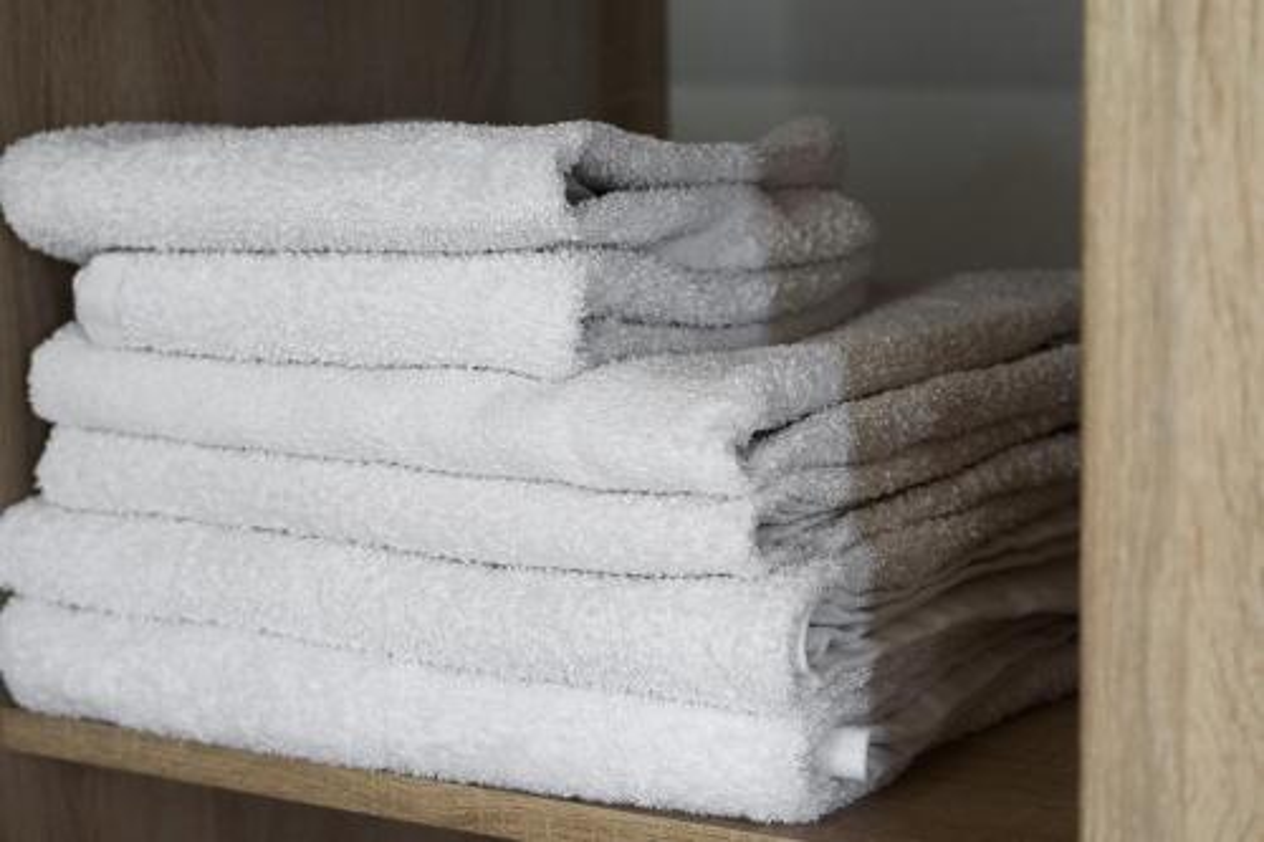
- Estimate the distance from the camera to the terry cloth towel at 630,403. (Unit: metres)
- 1.24 m
- Please tell me how long the terry cloth towel at 630,403 is. (Unit: metres)
- 0.40 m
